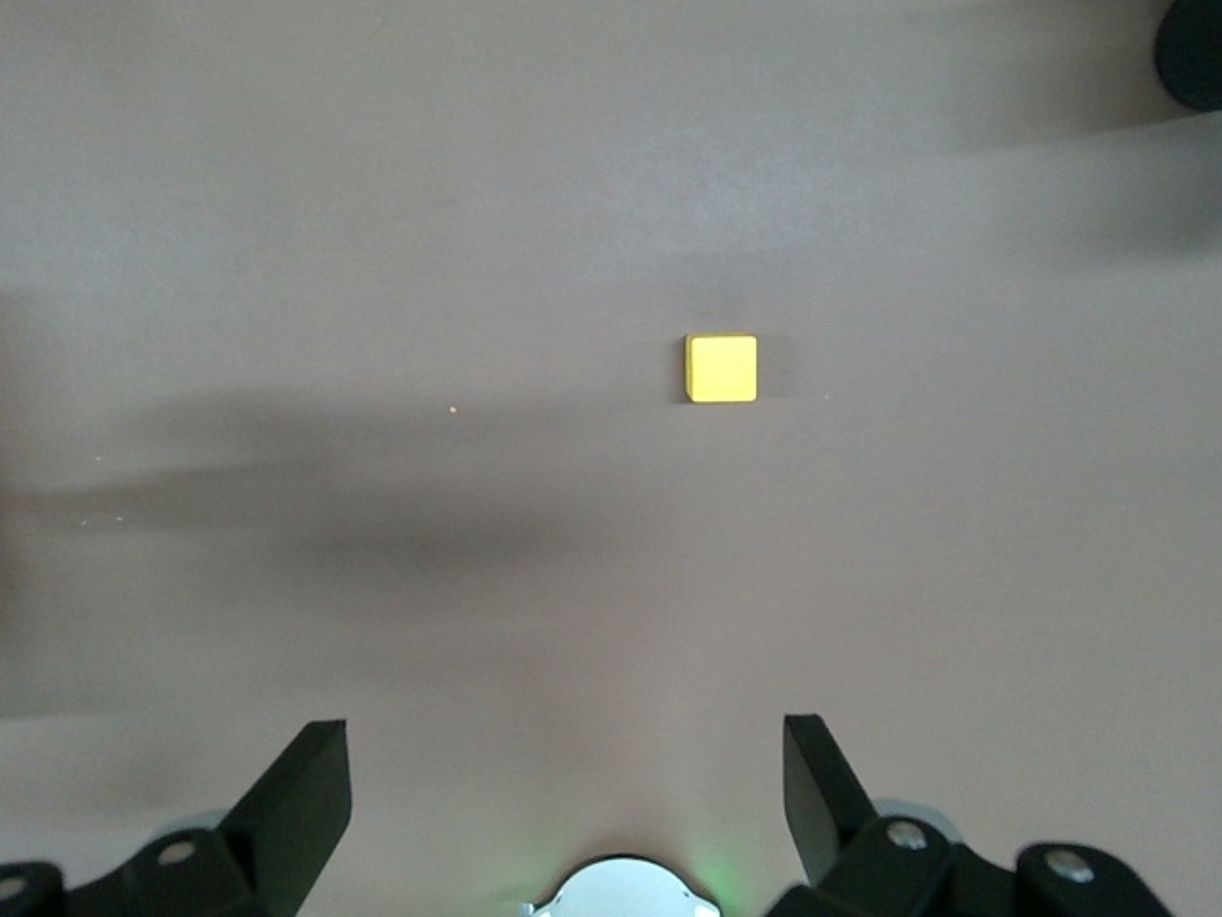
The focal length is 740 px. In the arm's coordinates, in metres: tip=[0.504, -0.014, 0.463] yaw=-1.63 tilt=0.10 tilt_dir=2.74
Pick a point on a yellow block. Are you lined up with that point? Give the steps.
Yellow block: at (718, 362)
Where the gripper would land: (616, 413)
Offset right in the picture: about 0.079 m
Offset up in the picture: about 0.047 m
Picture right, in the arm's axes = (cos(yaw), sin(yaw)) = (cos(-1.63), sin(-1.63)) = (-0.059, -0.998)
Picture up, in the arm's axes = (-sin(yaw), cos(yaw)) = (0.998, -0.059)
Move = offset right * picture right + offset up * picture up = 0.079 * (-0.059, -0.998) + 0.047 * (0.998, -0.059) = (0.042, -0.082) m
Target = tip + move = (0.504, -0.014) + (0.042, -0.082) = (0.546, -0.096) m
Length of the move = sqrt(0.042^2 + (-0.082)^2) = 0.092 m
Lined up (within 0.02 m)? 0.092 >= 0.02, so no
